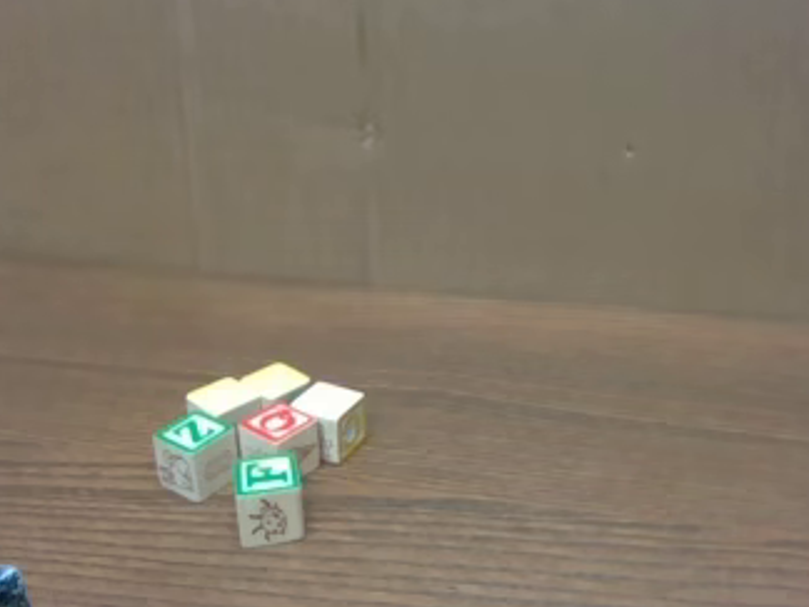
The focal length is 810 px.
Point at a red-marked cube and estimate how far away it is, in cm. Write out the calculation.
Location: (280, 430)
Edges: (243, 424), (318, 445)
Apparent size = √((318 − 243)² + (445 − 424)²) = 78 px
True size ≈ 4.0 cm
Depth = focal length × true size ÷ apparent size = 810 × 4.0 ÷ 78 = 41.5 cm
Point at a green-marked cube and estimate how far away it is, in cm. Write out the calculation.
Location: (196, 443)
Edges: (196, 415), (196, 500)
Apparent size = 500 − 415 = 85 px
True size ≈ 4.3 cm
Depth = focal length × true size ÷ apparent size = 810 × 4.3 ÷ 85 = 41.0 cm
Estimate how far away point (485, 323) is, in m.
0.60
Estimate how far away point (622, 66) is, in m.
0.55
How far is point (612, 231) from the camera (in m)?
0.60
